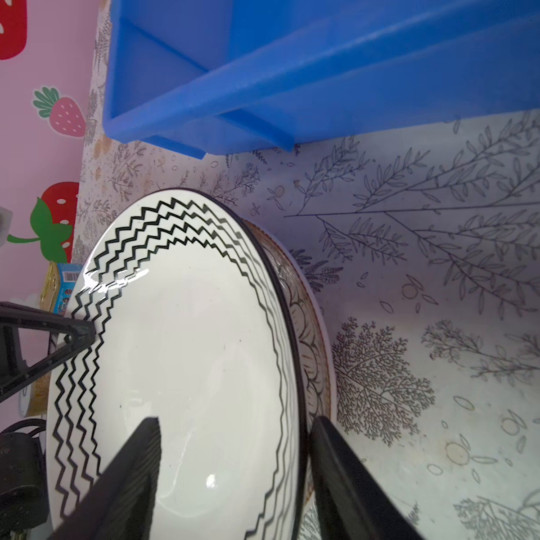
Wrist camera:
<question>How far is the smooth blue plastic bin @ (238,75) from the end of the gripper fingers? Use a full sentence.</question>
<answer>From the fingertips, the distance to the smooth blue plastic bin comes to 4.7 in.</answer>
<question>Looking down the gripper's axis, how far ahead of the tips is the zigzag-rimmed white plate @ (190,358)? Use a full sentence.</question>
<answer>Projected onto the approach axis, the distance from the fingertips to the zigzag-rimmed white plate comes to 3.5 in.</answer>
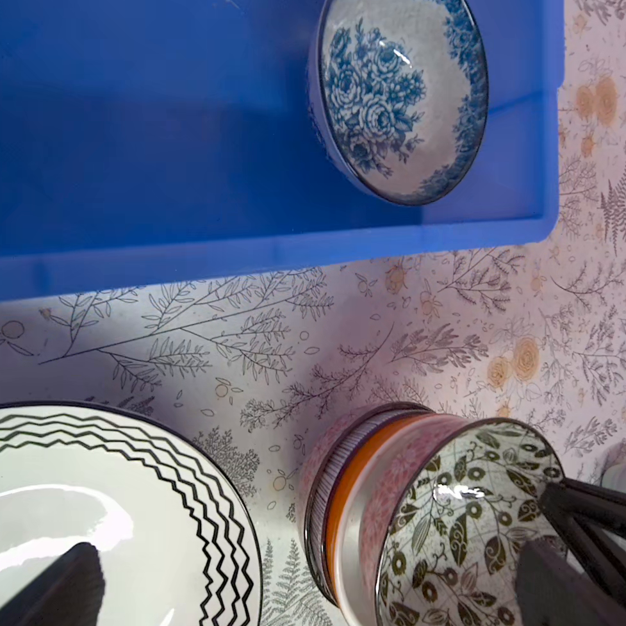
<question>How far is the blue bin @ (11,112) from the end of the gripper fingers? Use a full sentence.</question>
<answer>From the fingertips, the distance to the blue bin comes to 8.4 in.</answer>
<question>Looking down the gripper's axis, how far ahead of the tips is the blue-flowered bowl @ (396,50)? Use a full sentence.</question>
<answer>Projected onto the approach axis, the distance from the fingertips to the blue-flowered bowl comes to 9.6 in.</answer>
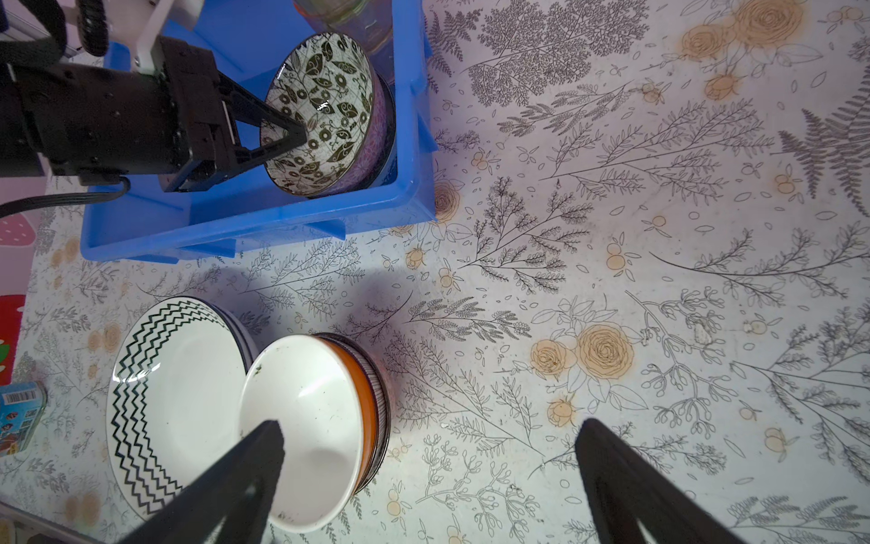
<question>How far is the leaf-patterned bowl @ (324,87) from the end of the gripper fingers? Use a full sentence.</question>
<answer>From the fingertips, the distance to the leaf-patterned bowl @ (324,87) comes to 10.9 in.</answer>
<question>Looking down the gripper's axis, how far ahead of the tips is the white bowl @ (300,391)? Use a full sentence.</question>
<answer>Projected onto the approach axis, the distance from the fingertips to the white bowl @ (300,391) comes to 4.8 in.</answer>
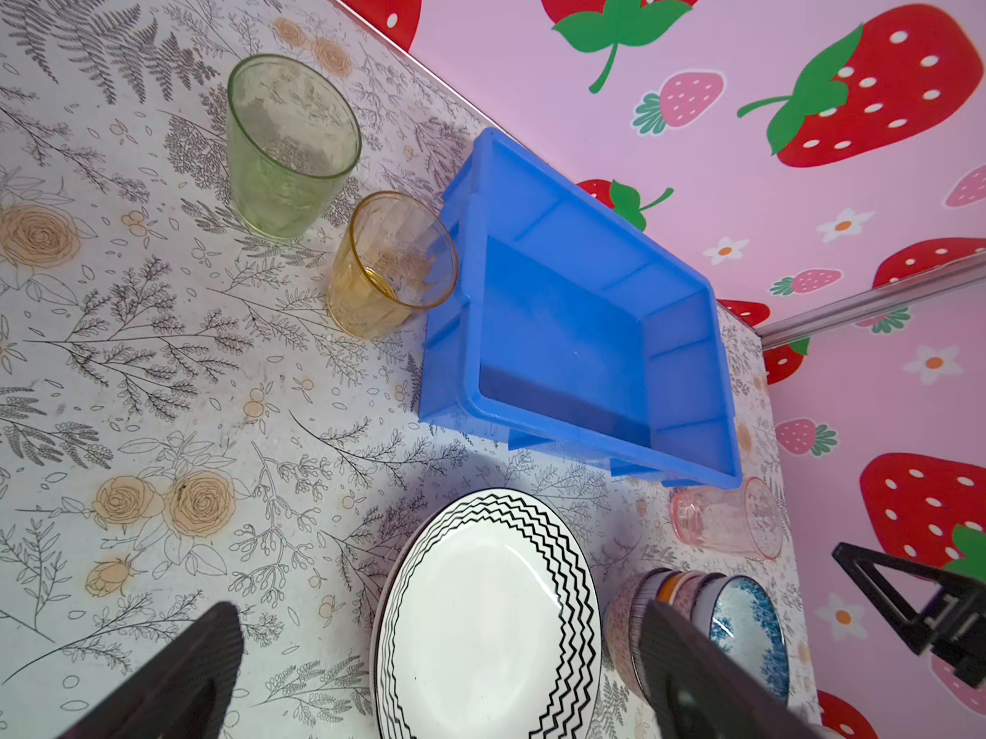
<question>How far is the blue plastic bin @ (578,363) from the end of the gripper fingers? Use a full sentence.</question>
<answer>From the fingertips, the distance to the blue plastic bin comes to 17.1 in.</answer>
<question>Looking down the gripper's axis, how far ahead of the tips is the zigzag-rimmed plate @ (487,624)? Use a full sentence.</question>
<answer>Projected onto the approach axis, the distance from the fingertips to the zigzag-rimmed plate comes to 6.3 in.</answer>
